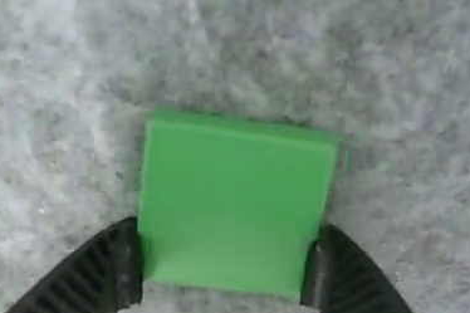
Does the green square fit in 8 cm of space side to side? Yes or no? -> Yes.
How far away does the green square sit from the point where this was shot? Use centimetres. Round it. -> Approx. 11 cm.
